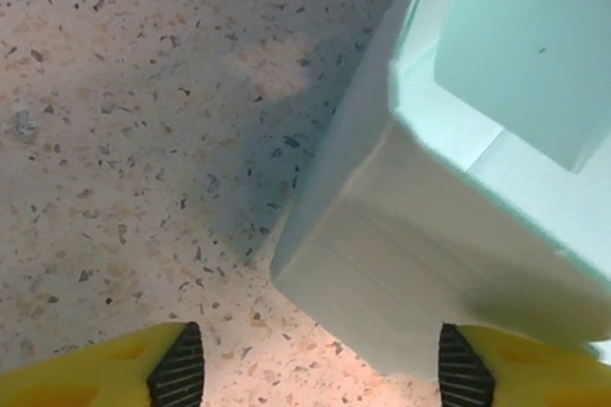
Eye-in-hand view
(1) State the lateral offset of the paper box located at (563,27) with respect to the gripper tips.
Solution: 3.8 centimetres to the right.
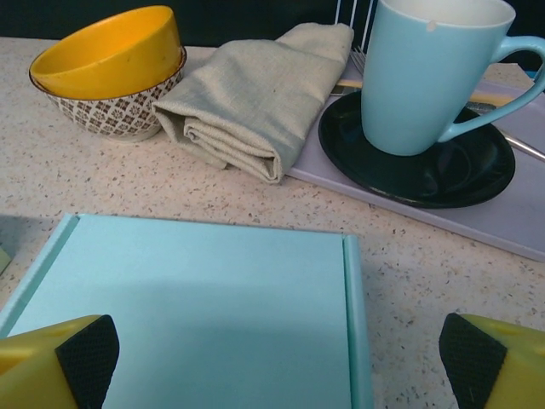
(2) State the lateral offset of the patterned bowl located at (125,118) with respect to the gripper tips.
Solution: 11.2 centimetres to the left.
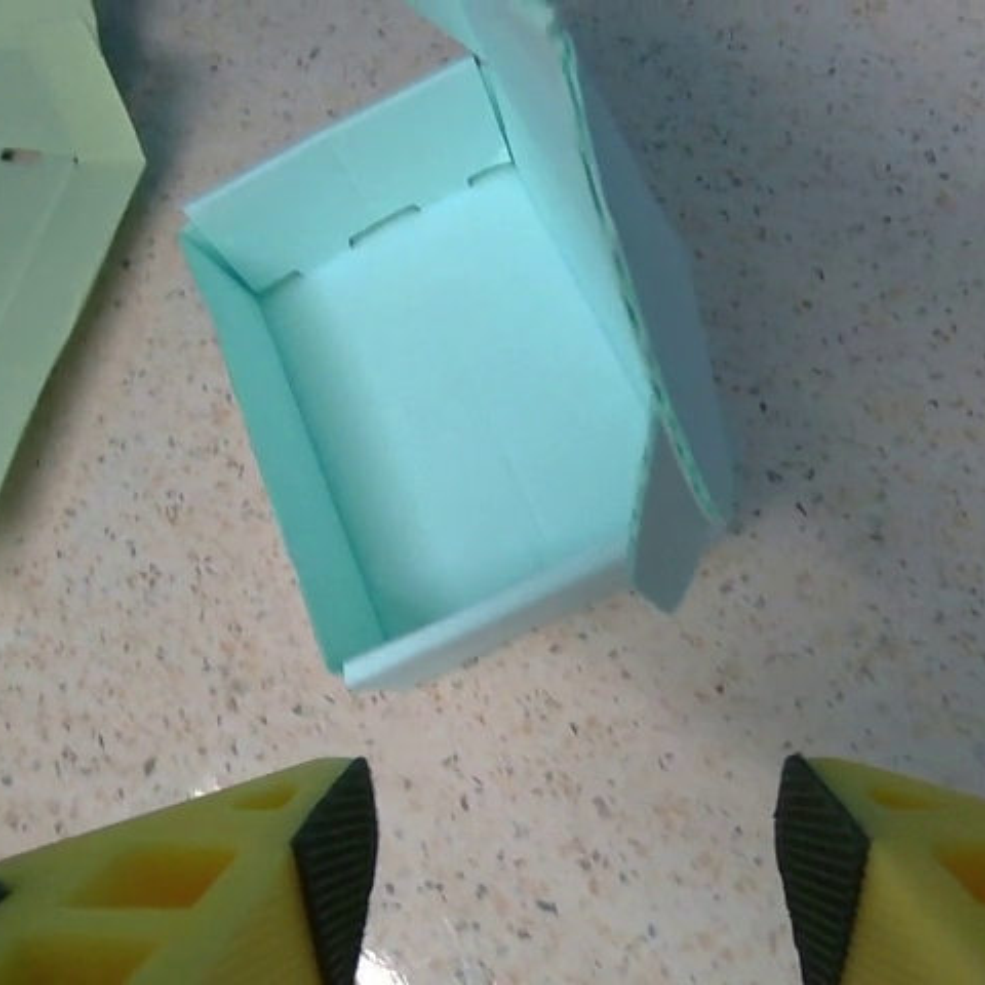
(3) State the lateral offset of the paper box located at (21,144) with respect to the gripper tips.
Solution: 21.4 centimetres to the left.
